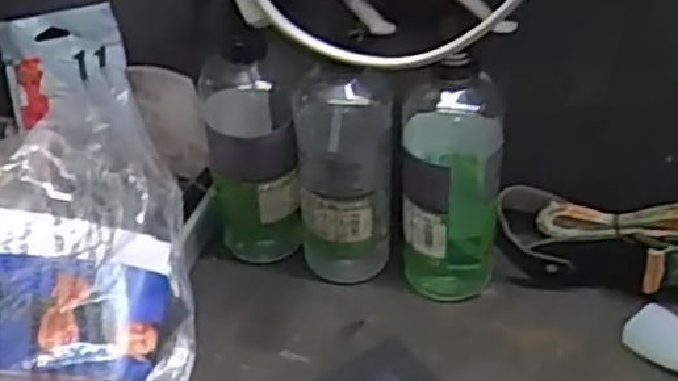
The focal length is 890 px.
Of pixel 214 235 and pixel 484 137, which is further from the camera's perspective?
pixel 214 235

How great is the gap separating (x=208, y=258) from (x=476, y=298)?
0.664ft

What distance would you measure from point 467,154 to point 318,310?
0.503ft

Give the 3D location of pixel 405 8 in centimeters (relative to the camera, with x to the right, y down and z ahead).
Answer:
(3.9, -10.6, 52.3)

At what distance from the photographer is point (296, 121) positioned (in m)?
0.610

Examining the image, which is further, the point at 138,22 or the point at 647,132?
the point at 138,22

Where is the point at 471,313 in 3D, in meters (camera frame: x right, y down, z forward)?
(0.094, 0.088, 0.637)

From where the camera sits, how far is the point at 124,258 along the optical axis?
1.979 ft

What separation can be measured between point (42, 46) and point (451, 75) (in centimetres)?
33.8

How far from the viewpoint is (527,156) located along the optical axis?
62.2 centimetres

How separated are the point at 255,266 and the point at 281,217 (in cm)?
5.5

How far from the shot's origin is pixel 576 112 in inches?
23.19

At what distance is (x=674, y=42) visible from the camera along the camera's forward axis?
53.7 cm

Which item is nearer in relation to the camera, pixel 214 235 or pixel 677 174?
pixel 677 174

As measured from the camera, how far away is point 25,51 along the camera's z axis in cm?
69.7

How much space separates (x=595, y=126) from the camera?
1.956ft

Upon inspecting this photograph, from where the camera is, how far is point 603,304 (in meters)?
0.623

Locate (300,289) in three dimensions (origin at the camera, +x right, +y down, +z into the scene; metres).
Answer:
(-0.029, 0.074, 0.660)

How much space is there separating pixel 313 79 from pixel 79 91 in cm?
21.6

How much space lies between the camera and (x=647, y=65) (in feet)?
1.818

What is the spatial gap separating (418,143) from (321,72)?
9.2cm
